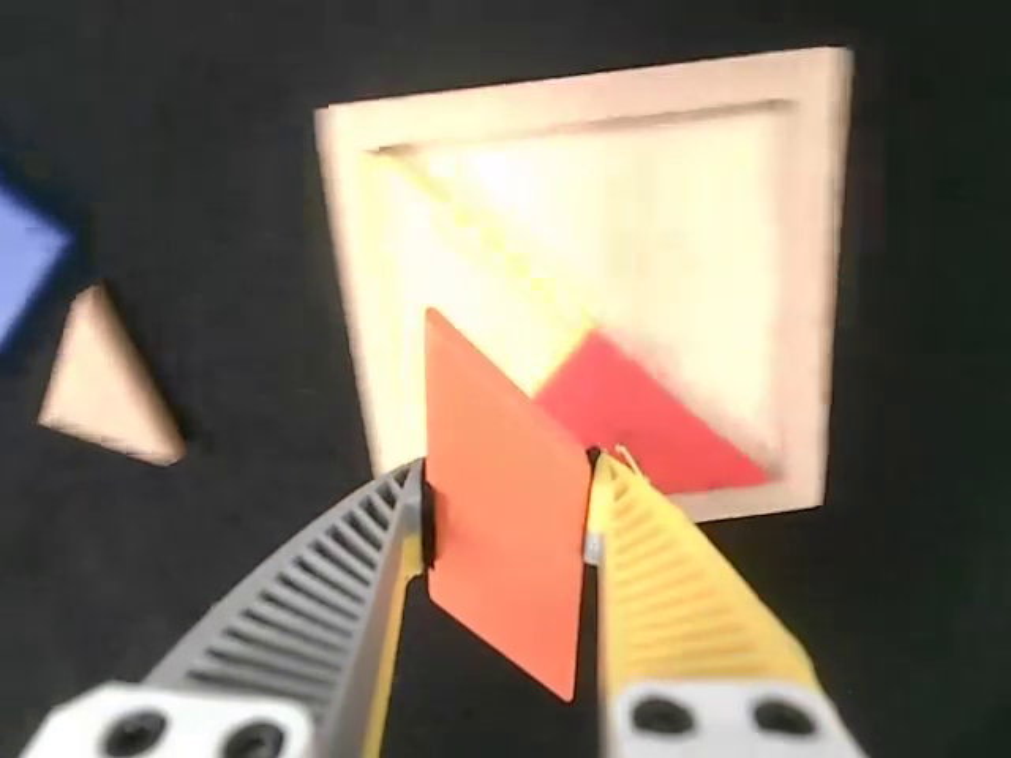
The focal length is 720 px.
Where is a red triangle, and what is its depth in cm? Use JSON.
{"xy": [648, 419], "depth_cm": 19.3}
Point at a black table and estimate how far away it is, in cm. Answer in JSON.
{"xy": [190, 93], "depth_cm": 16.9}
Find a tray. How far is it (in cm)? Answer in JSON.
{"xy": [585, 97], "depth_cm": 16.8}
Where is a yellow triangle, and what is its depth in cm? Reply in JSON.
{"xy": [458, 269], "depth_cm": 18.0}
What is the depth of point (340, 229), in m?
0.178
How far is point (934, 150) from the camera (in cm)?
17.6
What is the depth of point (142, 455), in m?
0.196
